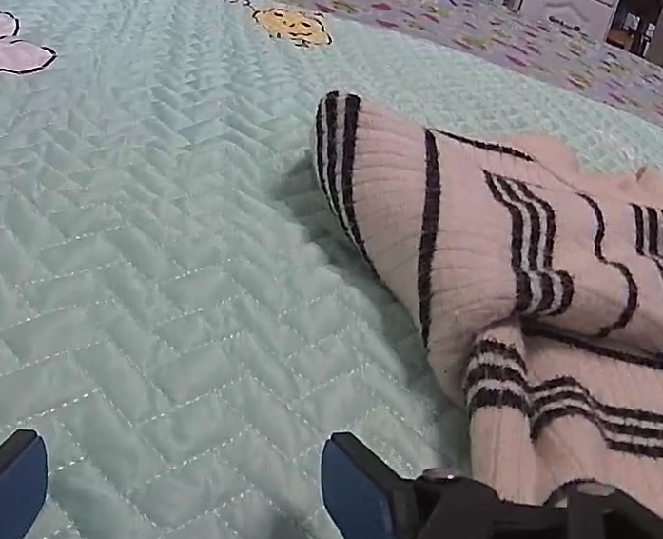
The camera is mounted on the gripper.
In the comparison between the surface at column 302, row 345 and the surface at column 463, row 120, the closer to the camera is the surface at column 302, row 345.
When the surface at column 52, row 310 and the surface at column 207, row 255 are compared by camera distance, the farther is the surface at column 207, row 255.
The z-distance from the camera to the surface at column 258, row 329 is 217 mm.
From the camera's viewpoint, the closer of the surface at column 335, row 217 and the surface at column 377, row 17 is the surface at column 335, row 217.
